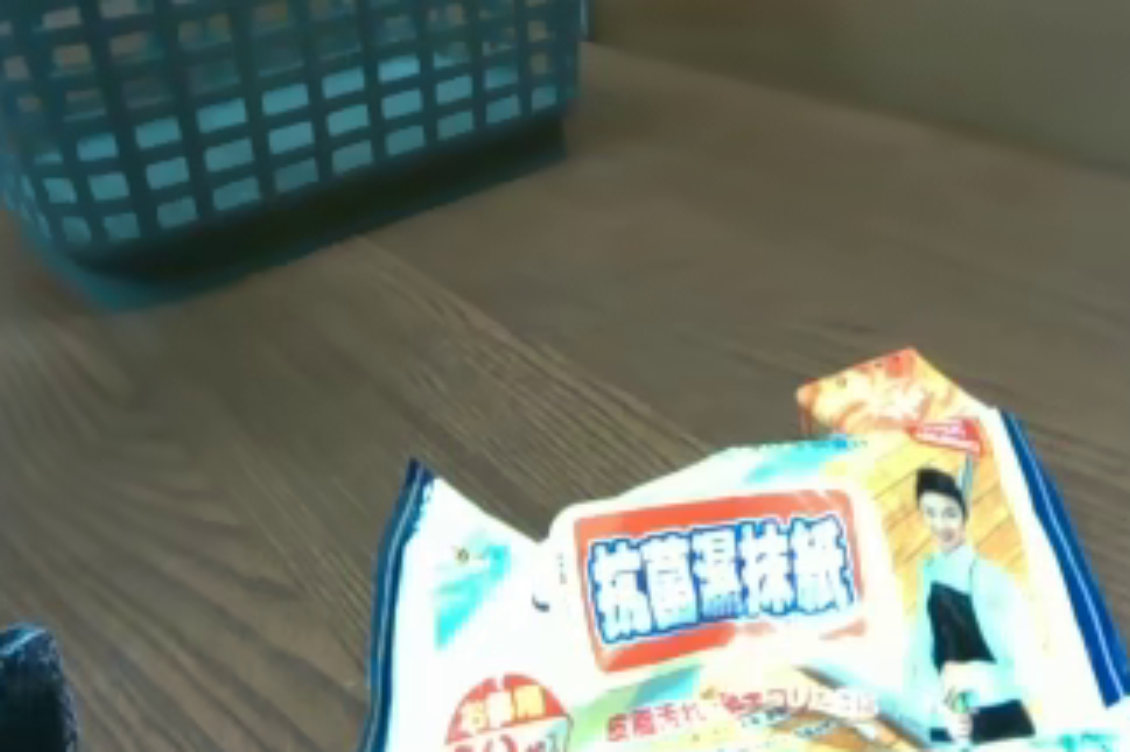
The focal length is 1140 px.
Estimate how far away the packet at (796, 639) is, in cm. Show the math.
Actual size ~ 20.6 cm
Endpoints: (371, 695), (1096, 601)
Apparent size = sqrt((1096 - 371)**2 + (695 - 601)**2) = 731 px
Depth = focal length * actual size / apparent size = 1140 * 20.6 / 731 = 32.1 cm
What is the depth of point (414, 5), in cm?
65.6
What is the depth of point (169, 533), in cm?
43.3
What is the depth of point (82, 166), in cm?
56.6
